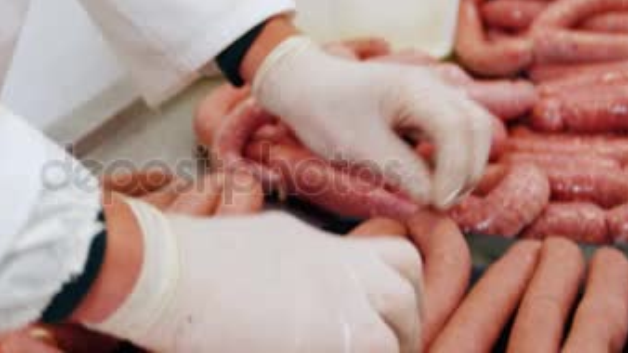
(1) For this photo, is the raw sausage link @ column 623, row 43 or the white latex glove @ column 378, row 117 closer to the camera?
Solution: The white latex glove.
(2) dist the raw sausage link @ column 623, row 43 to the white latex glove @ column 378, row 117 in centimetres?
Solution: Approx. 37 cm.
